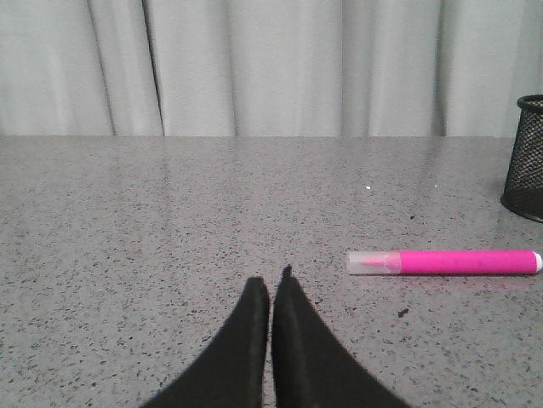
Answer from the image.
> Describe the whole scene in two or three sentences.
A bright pink pen or marker with a clear end lies on a speckled grey surface, with part of a black mesh container at the right edge. White panels stand behind the surface. The dark tips of a gripper reach in from the bottom of the view.
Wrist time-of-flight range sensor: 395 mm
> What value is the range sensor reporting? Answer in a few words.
395 mm
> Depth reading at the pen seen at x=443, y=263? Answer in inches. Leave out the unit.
11.2
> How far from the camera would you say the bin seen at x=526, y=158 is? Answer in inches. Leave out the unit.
14.3
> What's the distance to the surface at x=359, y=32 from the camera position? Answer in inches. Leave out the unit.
22.6
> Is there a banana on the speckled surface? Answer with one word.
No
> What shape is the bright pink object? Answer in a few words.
Long, thin and straight
